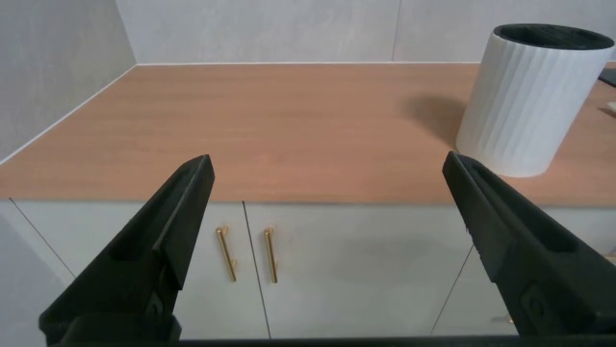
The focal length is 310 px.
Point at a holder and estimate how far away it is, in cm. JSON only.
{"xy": [534, 96], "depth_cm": 41.9}
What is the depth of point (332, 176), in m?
0.510
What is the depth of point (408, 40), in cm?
91.6
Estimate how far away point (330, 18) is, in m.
0.882
